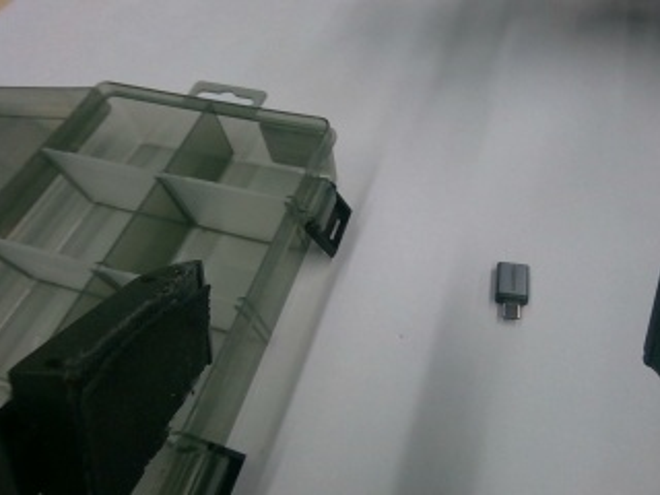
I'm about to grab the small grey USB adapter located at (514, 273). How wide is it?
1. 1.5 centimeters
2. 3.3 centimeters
1. 1.5 centimeters
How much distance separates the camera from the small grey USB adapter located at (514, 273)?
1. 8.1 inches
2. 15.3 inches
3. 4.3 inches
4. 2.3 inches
1. 8.1 inches
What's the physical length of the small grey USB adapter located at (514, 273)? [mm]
24 millimeters
